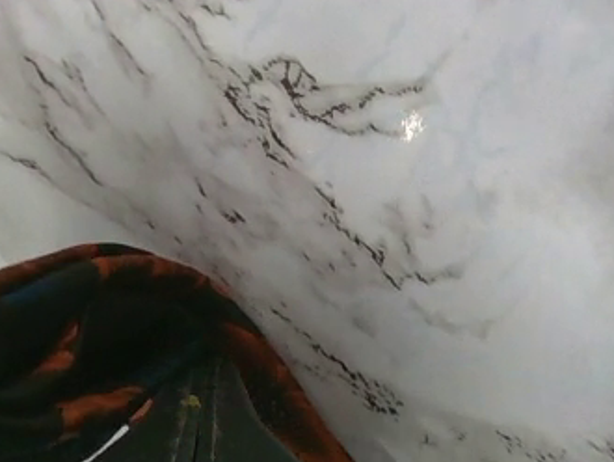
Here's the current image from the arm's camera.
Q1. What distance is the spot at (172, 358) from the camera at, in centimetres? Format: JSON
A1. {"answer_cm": 13.4}

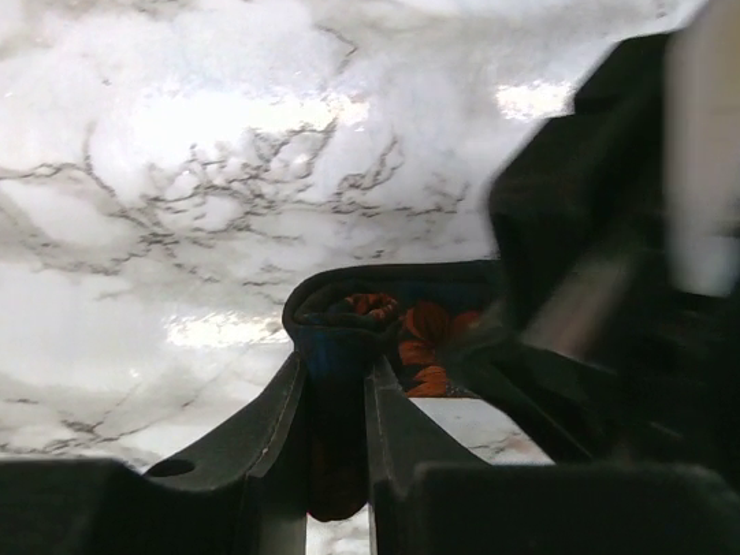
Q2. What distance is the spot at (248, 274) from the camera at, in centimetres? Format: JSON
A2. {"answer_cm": 21.3}

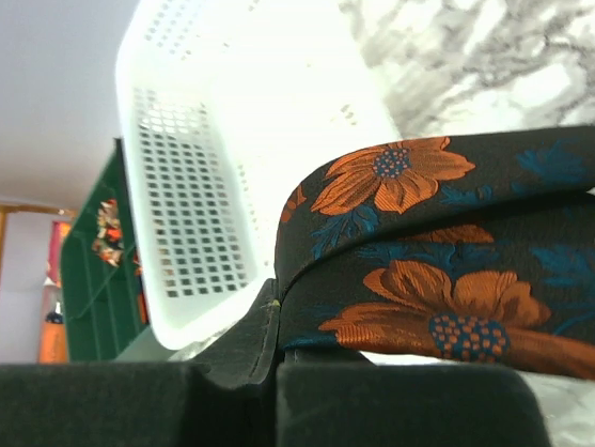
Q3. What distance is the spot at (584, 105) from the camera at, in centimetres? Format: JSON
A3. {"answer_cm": 23.4}

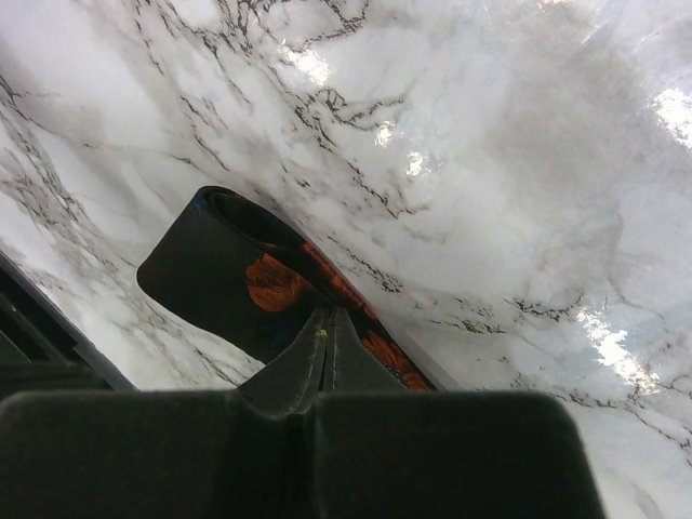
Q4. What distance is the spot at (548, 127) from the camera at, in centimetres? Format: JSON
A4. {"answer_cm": 10.9}

